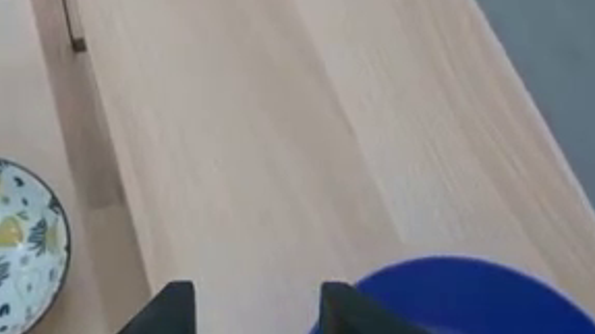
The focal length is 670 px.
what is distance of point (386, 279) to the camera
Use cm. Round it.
Close to 24 centimetres.
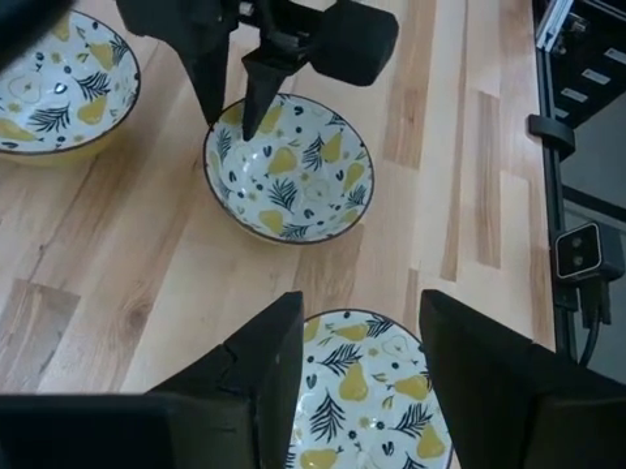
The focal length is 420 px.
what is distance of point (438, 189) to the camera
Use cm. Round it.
Close to 39 centimetres.
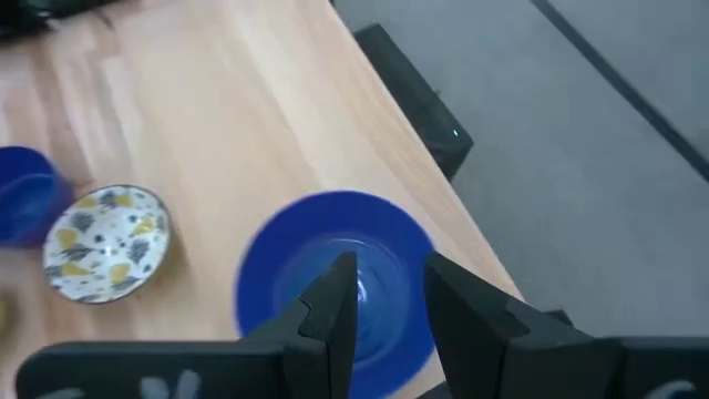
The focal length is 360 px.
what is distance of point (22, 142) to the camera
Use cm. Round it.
Close to 45 centimetres.
